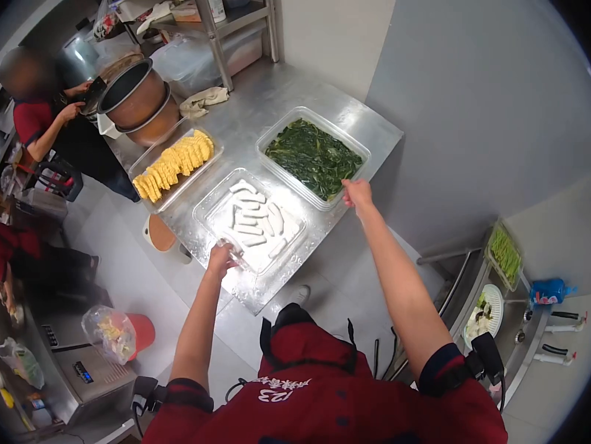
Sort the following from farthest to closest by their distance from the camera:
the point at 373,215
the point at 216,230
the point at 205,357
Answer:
the point at 216,230
the point at 373,215
the point at 205,357

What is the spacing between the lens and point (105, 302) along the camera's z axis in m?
1.124

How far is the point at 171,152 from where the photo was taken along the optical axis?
623mm

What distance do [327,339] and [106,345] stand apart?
1.335 meters

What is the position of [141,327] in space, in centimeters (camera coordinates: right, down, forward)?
(-96.6, 67.5, 107.7)

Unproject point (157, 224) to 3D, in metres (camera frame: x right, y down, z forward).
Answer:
(-0.793, 0.014, 1.134)

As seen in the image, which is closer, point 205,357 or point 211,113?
point 205,357

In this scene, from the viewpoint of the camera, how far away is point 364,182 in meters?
0.503

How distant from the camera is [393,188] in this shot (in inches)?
44.83

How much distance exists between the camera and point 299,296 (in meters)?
1.263

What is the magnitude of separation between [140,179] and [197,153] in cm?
22.0

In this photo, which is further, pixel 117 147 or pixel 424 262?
pixel 424 262

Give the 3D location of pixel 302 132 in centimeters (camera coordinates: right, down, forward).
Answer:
(2.3, -25.7, 62.0)

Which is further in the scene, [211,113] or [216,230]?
[211,113]

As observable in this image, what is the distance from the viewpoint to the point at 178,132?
71.0 centimetres

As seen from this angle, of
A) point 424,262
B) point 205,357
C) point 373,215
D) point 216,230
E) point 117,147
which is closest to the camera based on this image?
point 205,357

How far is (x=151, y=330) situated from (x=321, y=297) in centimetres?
114.4

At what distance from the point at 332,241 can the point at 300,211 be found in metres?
0.672

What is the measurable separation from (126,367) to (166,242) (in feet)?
3.184

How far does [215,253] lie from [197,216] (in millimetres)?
141

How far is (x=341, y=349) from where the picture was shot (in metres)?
0.440

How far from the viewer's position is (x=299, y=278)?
1.375m

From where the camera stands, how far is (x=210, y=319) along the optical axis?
385 mm
